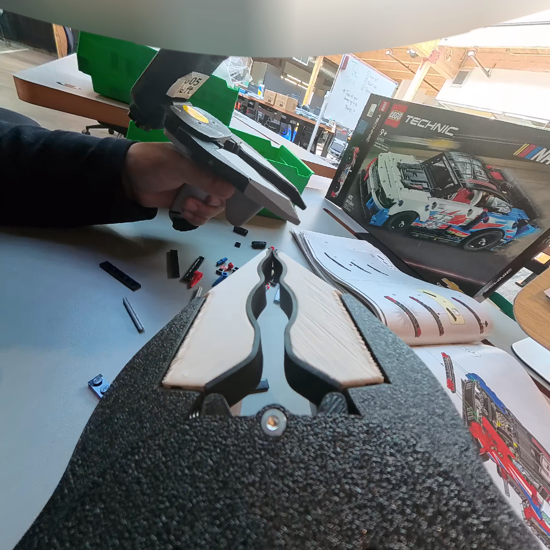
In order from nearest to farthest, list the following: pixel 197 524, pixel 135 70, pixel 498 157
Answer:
pixel 197 524 → pixel 498 157 → pixel 135 70

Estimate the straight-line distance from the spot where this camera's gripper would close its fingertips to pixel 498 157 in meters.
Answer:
0.439

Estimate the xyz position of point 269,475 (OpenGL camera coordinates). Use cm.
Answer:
(-0.1, -3.8, -4.4)

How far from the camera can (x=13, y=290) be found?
18.4 centimetres

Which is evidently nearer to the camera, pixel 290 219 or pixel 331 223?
pixel 290 219

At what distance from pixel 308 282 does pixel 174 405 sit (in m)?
0.068

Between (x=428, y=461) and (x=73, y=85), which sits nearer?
(x=428, y=461)

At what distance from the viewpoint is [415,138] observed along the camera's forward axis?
47.0cm

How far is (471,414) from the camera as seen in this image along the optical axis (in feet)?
0.672

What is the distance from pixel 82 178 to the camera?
0.228m

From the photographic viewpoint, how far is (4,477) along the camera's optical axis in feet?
0.366

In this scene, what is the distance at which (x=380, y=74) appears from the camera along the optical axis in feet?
8.843

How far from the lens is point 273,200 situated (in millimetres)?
219

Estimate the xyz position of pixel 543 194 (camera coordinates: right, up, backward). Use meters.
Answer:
(0.371, 0.111, -0.318)

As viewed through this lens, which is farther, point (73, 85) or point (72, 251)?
point (73, 85)

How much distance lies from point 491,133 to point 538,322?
0.964 ft

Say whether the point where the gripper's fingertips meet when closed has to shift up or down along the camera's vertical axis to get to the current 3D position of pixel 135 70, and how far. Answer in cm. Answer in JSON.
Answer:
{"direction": "up", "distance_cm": 37.5}

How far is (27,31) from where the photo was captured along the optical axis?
3875 mm

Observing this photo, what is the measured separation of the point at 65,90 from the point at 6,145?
0.975 feet

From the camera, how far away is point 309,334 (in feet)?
0.258

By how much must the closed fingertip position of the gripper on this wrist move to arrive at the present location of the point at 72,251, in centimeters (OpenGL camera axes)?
(-20.5, 1.0, -8.1)

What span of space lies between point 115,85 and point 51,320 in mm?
510

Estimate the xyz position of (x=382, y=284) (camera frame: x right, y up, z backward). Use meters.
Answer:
(0.144, -0.012, -0.310)

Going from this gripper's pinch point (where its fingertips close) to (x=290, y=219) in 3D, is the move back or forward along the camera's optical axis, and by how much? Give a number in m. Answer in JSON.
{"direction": "forward", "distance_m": 0.079}

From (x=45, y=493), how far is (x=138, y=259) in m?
0.191

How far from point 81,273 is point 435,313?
0.368 metres

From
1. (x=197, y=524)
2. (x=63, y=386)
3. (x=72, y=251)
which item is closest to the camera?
(x=197, y=524)
